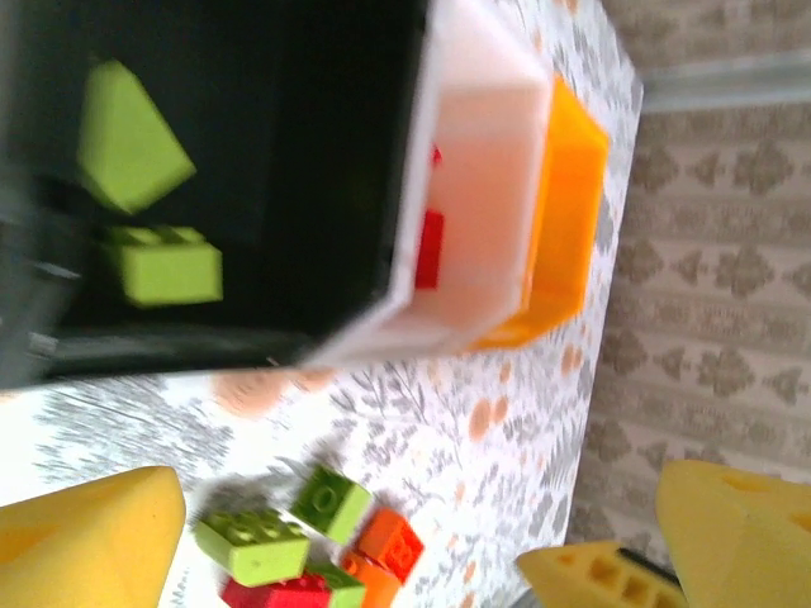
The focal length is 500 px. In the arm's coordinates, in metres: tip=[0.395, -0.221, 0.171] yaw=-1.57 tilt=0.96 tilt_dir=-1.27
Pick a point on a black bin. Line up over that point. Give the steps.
Black bin: at (293, 152)
Where the gripper would land: (133, 370)
Error right in the picture ≈ 0.085 m
Error up in the picture ≈ 0.074 m
Picture right, in the arm's axes = (cos(yaw), sin(yaw)) = (cos(-1.57), sin(-1.57)) = (0.001, -1.000)
Picture up, in the arm's axes = (-sin(yaw), cos(yaw)) = (1.000, 0.001)
Move = error right × picture right + error up × picture up = 0.085 × (0.001, -1.000) + 0.074 × (1.000, 0.001) = (0.074, -0.085) m
New position = tip + move = (0.395, -0.221) + (0.074, -0.085) = (0.469, -0.306) m
Length of the move = √(0.074² + (-0.085)²) = 0.113 m
Lined up to begin with (within 0.02 m)? 0.113 ≥ 0.02, so no
